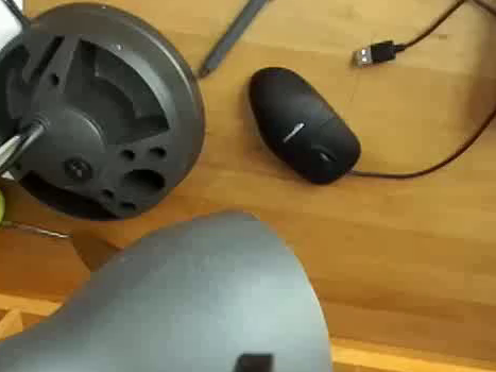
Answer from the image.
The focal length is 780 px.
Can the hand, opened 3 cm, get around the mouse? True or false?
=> False.
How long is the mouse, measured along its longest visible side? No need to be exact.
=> close to 11 cm
